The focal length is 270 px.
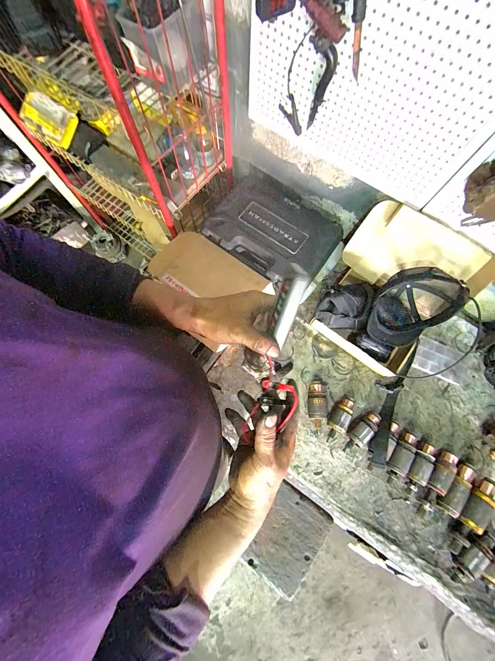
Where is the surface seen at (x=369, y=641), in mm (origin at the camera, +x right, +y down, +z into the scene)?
(492, 1256, 1081)

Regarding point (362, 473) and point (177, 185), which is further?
point (177, 185)

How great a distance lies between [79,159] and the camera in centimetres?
87.1

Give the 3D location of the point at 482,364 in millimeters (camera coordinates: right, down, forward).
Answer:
(711, 104, 811)

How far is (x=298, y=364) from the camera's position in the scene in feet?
2.627

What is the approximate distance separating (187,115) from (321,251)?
54.6 centimetres

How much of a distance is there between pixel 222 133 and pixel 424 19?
555 mm

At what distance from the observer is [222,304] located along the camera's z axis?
0.344 metres

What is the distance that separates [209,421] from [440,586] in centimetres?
84.7

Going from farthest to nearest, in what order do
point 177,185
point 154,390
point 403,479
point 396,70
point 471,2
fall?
point 177,185 > point 403,479 > point 396,70 > point 471,2 > point 154,390

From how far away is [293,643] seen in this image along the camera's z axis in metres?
1.082

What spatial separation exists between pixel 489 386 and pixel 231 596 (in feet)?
4.187

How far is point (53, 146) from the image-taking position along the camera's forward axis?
863mm

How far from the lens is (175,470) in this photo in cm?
24.8

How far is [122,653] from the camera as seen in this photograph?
24.6 cm

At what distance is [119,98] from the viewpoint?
46.8cm

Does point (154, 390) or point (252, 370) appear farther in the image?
point (252, 370)

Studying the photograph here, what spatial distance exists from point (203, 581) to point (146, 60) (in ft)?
2.814

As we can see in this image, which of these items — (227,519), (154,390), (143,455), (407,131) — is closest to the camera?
(143,455)

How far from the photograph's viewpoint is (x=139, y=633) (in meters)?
0.258

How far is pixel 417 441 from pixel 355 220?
0.671 meters

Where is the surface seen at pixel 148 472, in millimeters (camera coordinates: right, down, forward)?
(-87, 123, 233)

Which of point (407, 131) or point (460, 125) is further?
point (407, 131)
